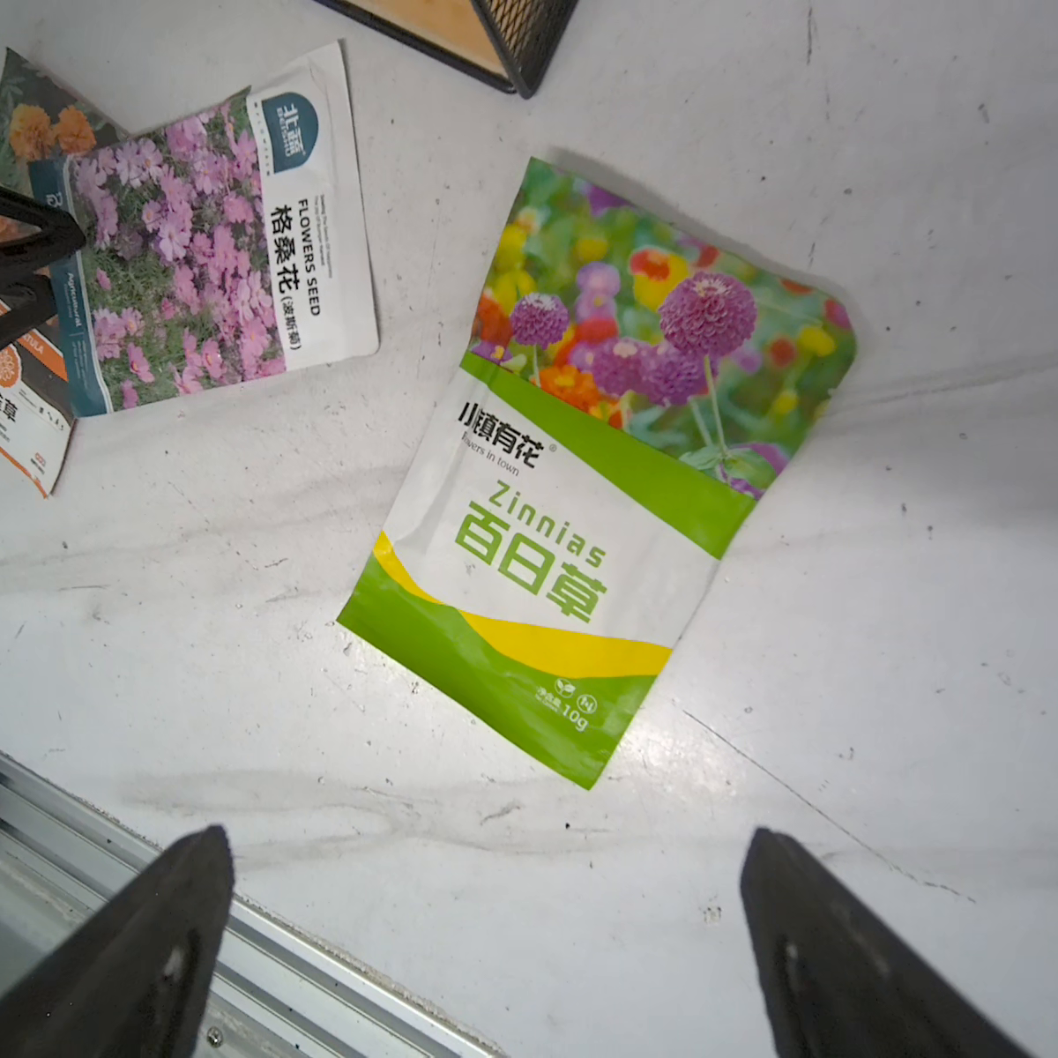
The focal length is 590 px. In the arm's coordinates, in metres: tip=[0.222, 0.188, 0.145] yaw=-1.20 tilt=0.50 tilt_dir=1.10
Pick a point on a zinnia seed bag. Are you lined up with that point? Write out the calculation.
Zinnia seed bag: at (651, 365)
Spot straight below the gripper: (614, 645)
Offset right in the picture ≈ 0.011 m
Offset up in the picture ≈ 0.092 m
Picture right, in the arm's axes = (cos(yaw), sin(yaw)) = (cos(-1.20), sin(-1.20)) = (0.362, -0.932)
Picture up, in the arm's axes = (-sin(yaw), cos(yaw)) = (0.932, 0.362)
Move = offset right × picture right + offset up × picture up = 0.011 × (0.362, -0.932) + 0.092 × (0.932, 0.362) = (0.090, 0.023) m
New position = tip + move = (0.222, 0.188) + (0.090, 0.023) = (0.312, 0.211) m
Length of the move = √(0.090² + 0.023²) = 0.093 m
Lined up (within 0.02 m)? 0.093 ≥ 0.02, so no
